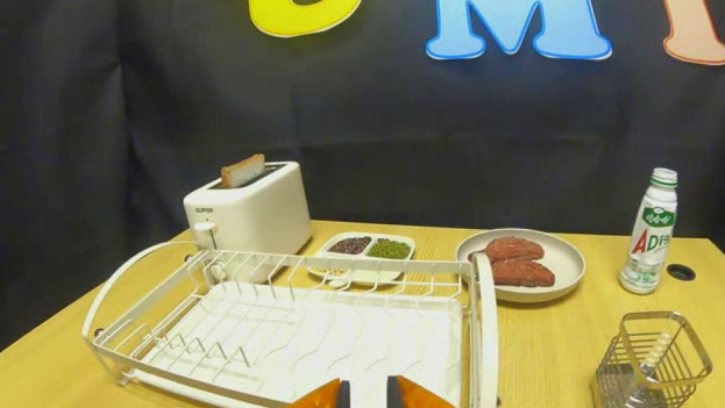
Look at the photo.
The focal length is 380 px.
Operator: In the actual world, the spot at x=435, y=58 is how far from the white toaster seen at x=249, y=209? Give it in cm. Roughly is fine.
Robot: 46
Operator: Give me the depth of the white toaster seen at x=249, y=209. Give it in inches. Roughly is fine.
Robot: 21
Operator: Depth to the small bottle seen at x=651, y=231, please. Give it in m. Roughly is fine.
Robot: 0.40
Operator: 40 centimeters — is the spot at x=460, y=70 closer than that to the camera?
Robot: no
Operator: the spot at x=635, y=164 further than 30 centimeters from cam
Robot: yes
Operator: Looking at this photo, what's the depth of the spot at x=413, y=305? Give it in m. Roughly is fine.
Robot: 0.46
